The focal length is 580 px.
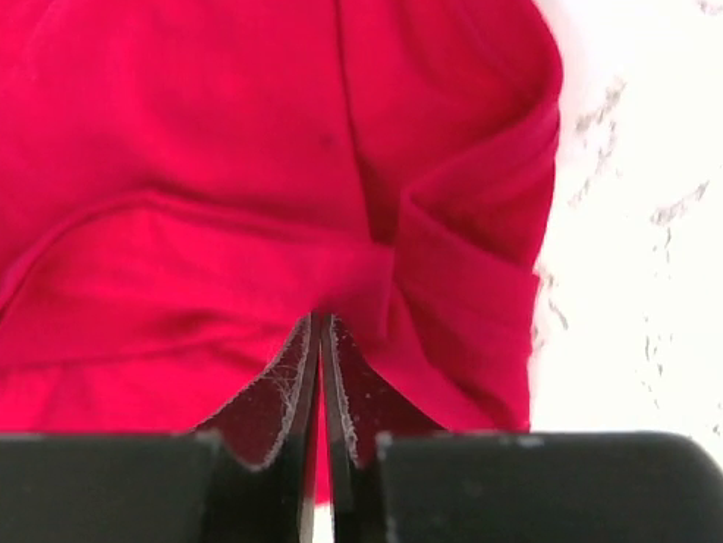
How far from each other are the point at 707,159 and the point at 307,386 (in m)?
0.12

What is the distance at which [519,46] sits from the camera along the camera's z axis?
5.79 inches

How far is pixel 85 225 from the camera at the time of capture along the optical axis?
0.18 m

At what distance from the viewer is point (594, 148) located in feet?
0.52

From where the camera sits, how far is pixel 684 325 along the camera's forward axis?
16.5cm

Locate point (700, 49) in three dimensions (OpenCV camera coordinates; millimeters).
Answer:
(87, -57, 150)

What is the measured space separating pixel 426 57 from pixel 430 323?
73 millimetres

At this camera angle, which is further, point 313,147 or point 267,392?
point 313,147

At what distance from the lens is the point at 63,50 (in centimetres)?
16.8

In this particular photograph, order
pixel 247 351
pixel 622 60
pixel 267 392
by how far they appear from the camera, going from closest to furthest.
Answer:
pixel 267 392
pixel 622 60
pixel 247 351

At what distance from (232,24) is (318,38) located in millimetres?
26

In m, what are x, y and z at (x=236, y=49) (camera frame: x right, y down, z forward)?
(-0.036, -0.064, 0.161)

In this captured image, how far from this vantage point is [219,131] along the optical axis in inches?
6.52

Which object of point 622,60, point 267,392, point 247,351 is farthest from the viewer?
point 247,351

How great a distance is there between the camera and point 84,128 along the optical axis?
17.2 cm

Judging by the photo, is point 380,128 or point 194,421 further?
point 194,421

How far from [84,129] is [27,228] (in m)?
0.04

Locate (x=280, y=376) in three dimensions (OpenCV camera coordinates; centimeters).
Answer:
(-1.4, 1.9, 10.2)

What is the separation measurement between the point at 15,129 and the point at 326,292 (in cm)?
11.6

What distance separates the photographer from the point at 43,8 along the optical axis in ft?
0.56

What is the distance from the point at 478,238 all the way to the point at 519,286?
1.7 cm

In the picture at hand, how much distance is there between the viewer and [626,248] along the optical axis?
164 millimetres

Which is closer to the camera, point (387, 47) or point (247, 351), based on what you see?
point (387, 47)
